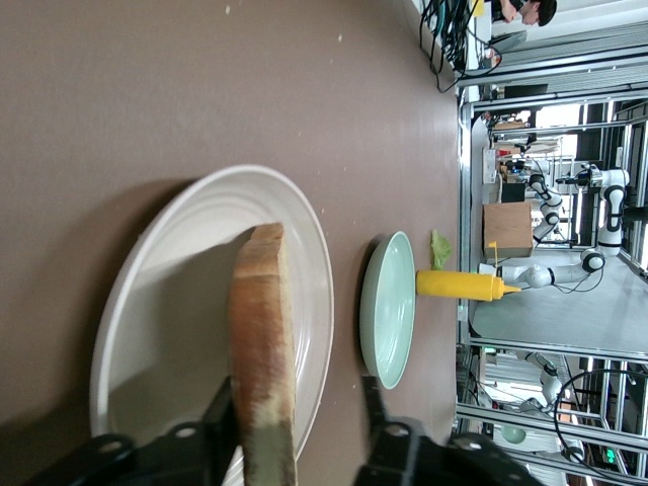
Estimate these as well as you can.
Operator: From the jaws, how far left or right is the blue plate at column 388, row 298?
A) 95 mm right
B) 95 mm left
Robot: A
Operator: Do the fingers need to come up or go down in the wrist cam's view to aim at the tan bread slice at column 259, row 311?
A) up
B) down
Robot: A
Operator: How far does the tan bread slice at column 259, row 311 lie from the point of view of this shot?
A) 86 mm
B) 186 mm
C) 127 mm
D) 273 mm
Robot: C
Operator: Lateral offset direction of the tan bread slice at column 259, row 311 relative to the TCP: left or right?
A) right
B) left
Robot: B
Operator: How far ahead of the fingertips, along the gripper's axis, is the blue plate at column 388, row 298?
A) 672 mm
B) 216 mm
C) 381 mm
D) 1184 mm
Robot: C
